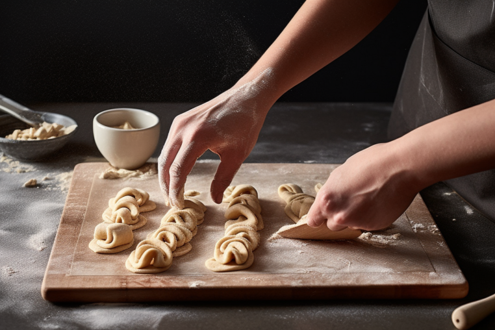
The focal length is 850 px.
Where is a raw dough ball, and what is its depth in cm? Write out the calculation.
Pixel: (112, 238)
Edges: (88, 244), (132, 233)
Span in the image = sqrt((132 - 88)^2 + (244 - 233)^2) = 45 px
Real span ≈ 4.9 cm
Distance from the camera = focal length * real span / span in the image = 850 * 4.9 / 45 = 92.6 cm
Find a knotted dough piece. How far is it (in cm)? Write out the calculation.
Pixel: (238, 230)
Edges: (228, 271), (249, 185)
Span in the image = sqrt((249 - 228)^2 + (271 - 185)^2) = 89 px
Real span ≈ 10.0 cm
Distance from the camera = focal length * real span / span in the image = 850 * 10.0 / 89 = 95.5 cm
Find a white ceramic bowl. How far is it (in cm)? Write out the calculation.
Pixel: (126, 139)
Edges: (93, 132), (157, 141)
Span in the image = sqrt((157 - 93)^2 + (141 - 132)^2) = 65 px
Real span ≈ 8.6 cm
Distance from the camera = focal length * real span / span in the image = 850 * 8.6 / 65 = 112.5 cm
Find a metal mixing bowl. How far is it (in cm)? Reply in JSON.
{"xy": [21, 146], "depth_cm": 115.1}
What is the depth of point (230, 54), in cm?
142.3
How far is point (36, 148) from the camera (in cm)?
116.1
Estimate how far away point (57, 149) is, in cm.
119.6
